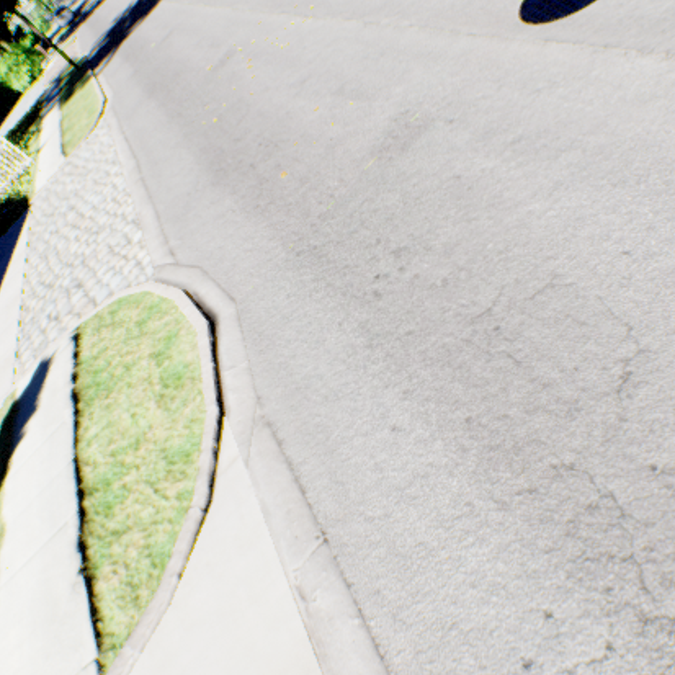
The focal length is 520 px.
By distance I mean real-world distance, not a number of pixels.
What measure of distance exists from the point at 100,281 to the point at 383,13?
20.0 ft

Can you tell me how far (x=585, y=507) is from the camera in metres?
2.59

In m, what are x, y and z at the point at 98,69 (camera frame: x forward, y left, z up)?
(24.45, 10.55, 11.99)

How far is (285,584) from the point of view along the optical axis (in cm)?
351

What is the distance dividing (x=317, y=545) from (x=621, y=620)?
6.20 feet

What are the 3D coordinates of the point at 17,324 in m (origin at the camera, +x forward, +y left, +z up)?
(10.63, 6.10, 0.25)

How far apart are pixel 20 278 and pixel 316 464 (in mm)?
11190

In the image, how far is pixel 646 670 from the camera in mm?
2109

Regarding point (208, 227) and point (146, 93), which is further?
point (146, 93)

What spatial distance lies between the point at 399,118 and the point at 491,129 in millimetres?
1454

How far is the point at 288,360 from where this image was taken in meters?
4.77

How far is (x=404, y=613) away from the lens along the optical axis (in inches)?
114

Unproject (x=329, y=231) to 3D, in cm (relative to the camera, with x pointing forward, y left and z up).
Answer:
(551, 6, 111)

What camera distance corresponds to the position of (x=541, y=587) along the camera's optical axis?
2526 millimetres

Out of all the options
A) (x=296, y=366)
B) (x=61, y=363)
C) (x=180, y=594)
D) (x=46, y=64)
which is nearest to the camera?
(x=180, y=594)

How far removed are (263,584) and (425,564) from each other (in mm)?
1249

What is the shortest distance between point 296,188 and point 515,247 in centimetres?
346

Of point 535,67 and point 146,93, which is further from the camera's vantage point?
point 146,93

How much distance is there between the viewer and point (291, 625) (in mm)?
3308

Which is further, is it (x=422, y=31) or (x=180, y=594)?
(x=422, y=31)

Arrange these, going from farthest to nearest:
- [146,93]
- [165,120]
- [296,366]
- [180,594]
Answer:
[146,93], [165,120], [296,366], [180,594]

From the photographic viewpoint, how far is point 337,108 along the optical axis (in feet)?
22.9

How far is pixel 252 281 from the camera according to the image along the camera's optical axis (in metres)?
5.99
